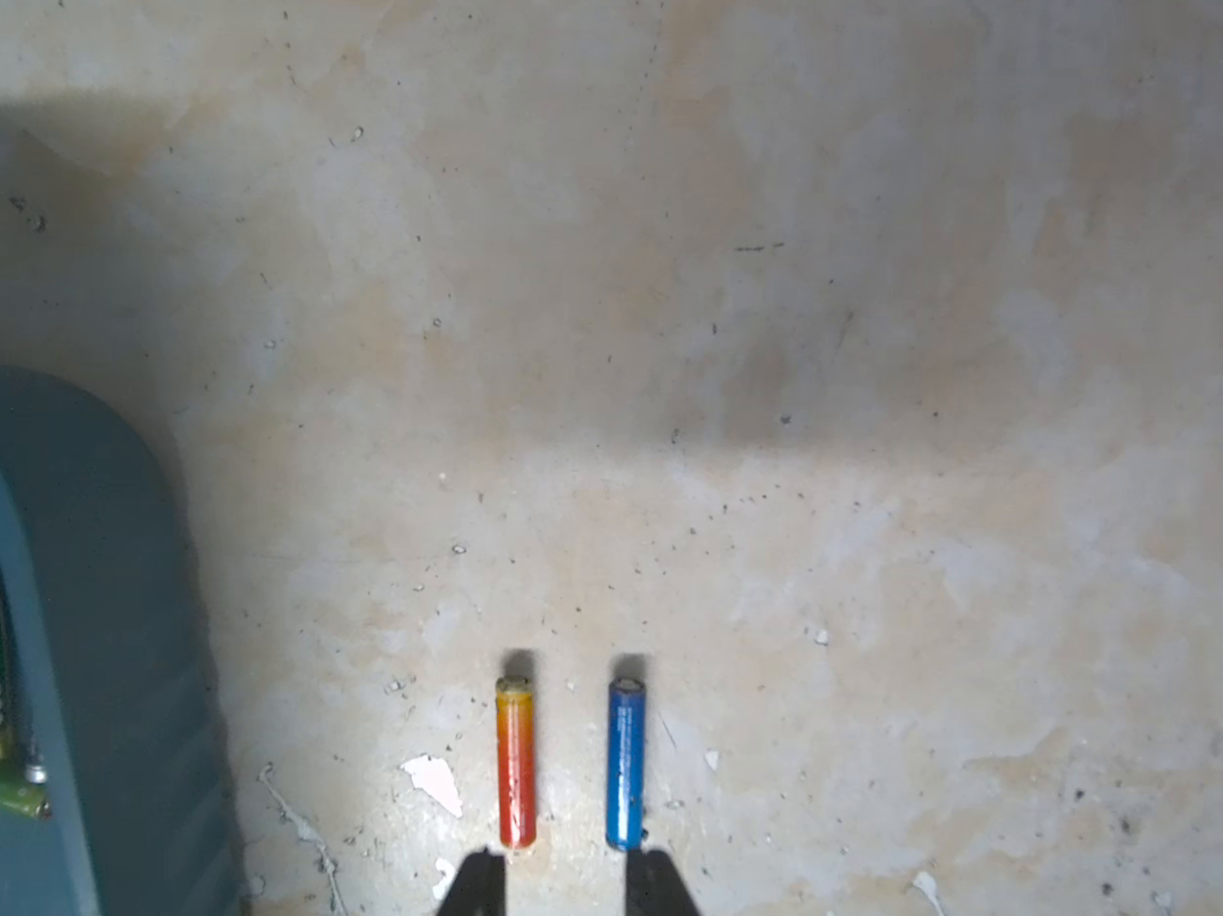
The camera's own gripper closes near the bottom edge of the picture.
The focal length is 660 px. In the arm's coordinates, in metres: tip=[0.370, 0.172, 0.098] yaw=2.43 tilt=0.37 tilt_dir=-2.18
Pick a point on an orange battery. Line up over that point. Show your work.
Orange battery: at (512, 689)
Where the gripper would land: (549, 684)
Gap right in the image ≈ -0.010 m
Gap up in the image ≈ 0.002 m
Image right, in the arm's axes = (cos(yaw), sin(yaw)) = (cos(2.43), sin(2.43)) = (-0.757, 0.653)
Image up, in the arm's axes = (-sin(yaw), cos(yaw)) = (-0.653, -0.757)
Move = gap right · image right + gap up · image up = -0.010 · (-0.757, 0.653) + 0.002 · (-0.653, -0.757) = (0.006, -0.008) m
New position = tip + move = (0.370, 0.172) + (0.006, -0.008) = (0.376, 0.164) m
Distance to move = √(0.006² + (-0.008)²) = 0.010 m
Lined up before the move (within 0.02 m)? 0.010 < 0.02, so yes
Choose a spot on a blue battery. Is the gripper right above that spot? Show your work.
Blue battery: at (624, 693)
Where the gripper would land: (549, 684)
Gap right in the image ≈ 0.019 m
Gap up in the image ≈ 0.001 m
Image right, in the arm's axes = (cos(yaw), sin(yaw)) = (cos(2.43), sin(2.43)) = (-0.757, 0.653)
Image up, in the arm's axes = (-sin(yaw), cos(yaw)) = (-0.653, -0.757)
Move = gap right · image right + gap up · image up = 0.019 · (-0.757, 0.653) + 0.001 · (-0.653, -0.757) = (-0.015, 0.012) m
New position = tip + move = (0.370, 0.172) + (-0.015, 0.012) = (0.355, 0.184) m
Distance to move = √((-0.015)² + 0.012²) = 0.019 m
Lined up (within 0.02 m)? 0.019 < 0.02, so yes
